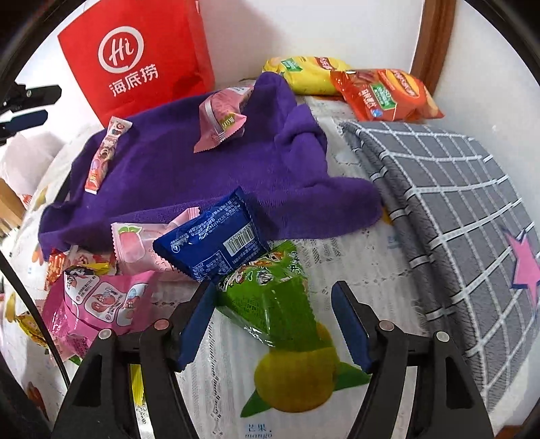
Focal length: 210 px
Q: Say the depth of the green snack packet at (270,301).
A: 98 mm
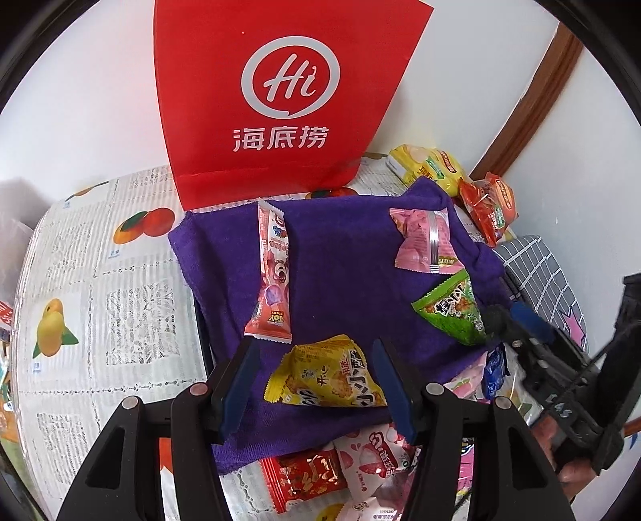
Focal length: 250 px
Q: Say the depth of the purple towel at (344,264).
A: 250 mm
